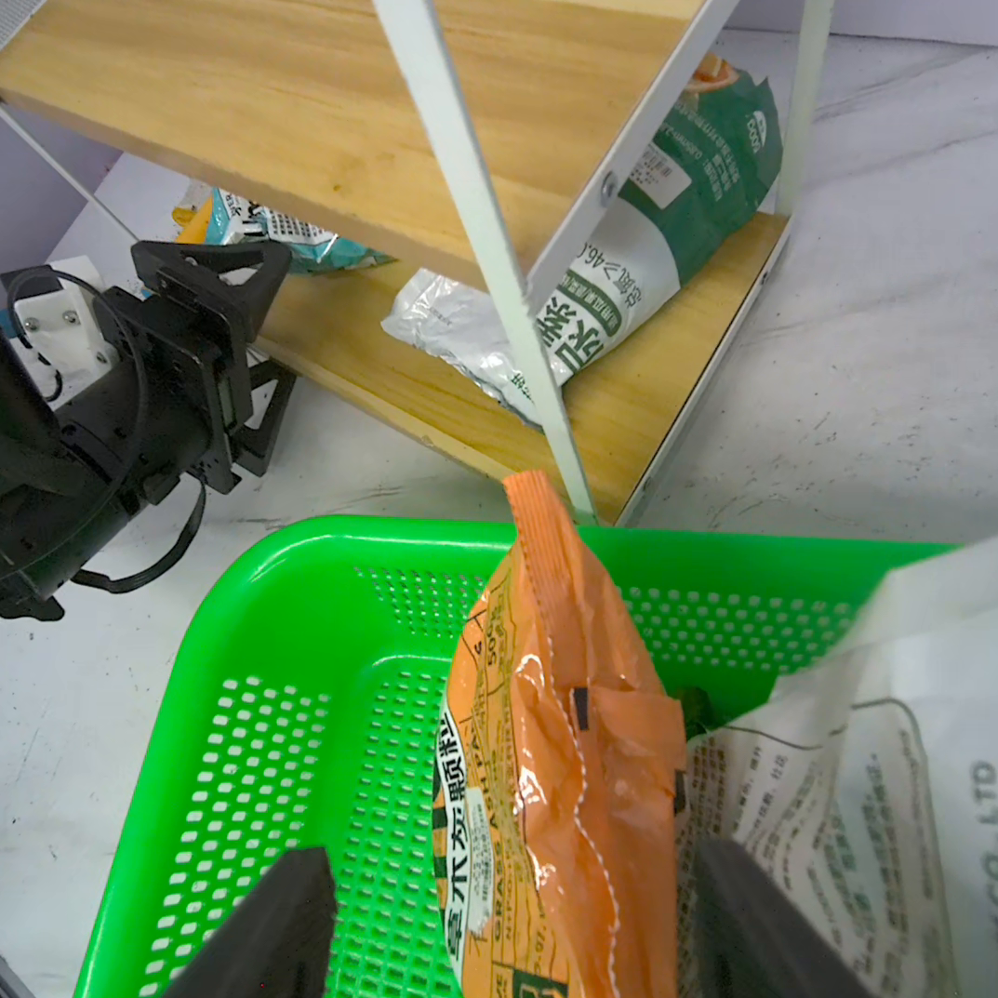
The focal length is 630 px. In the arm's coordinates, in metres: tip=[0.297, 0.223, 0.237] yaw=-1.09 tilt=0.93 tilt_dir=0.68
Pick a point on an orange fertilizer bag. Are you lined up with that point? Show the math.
Orange fertilizer bag: at (559, 760)
Spot straight below the gripper: (574, 863)
Offset right in the image ≈ -0.003 m
Offset up in the image ≈ 0.022 m
Image right, in the arm's axes = (cos(yaw), sin(yaw)) = (cos(-1.09), sin(-1.09)) = (0.462, -0.887)
Image up, in the arm's axes = (-sin(yaw), cos(yaw)) = (0.887, 0.462)
Move = offset right * image right + offset up * image up = -0.003 * (0.462, -0.887) + 0.022 * (0.887, 0.462) = (0.018, 0.013) m
Goal = tip + move = (0.297, 0.223) + (0.018, 0.013) = (0.315, 0.236) m
Distance to move = sqrt(0.018^2 + 0.013^2) = 0.022 m
Lined up (within 0.02 m)? 0.022 >= 0.02, so no
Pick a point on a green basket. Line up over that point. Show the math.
Green basket: at (305, 686)
Spot straight below the gripper: (574, 863)
Offset right in the image ≈ -0.154 m
Offset up in the image ≈ 0.069 m
Image right, in the arm's axes = (cos(yaw), sin(yaw)) = (cos(-1.09), sin(-1.09)) = (0.462, -0.887)
Image up, in the arm's axes = (-sin(yaw), cos(yaw)) = (0.887, 0.462)
Move = offset right * image right + offset up * image up = -0.154 * (0.462, -0.887) + 0.069 * (0.887, 0.462) = (-0.010, 0.168) m
Goal = tip + move = (0.297, 0.223) + (-0.010, 0.168) = (0.287, 0.391) m
Distance to move = sqrt((-0.010)^2 + 0.168^2) = 0.168 m
Lined up to begin with (within 0.02 m)? 0.168 >= 0.02, so no
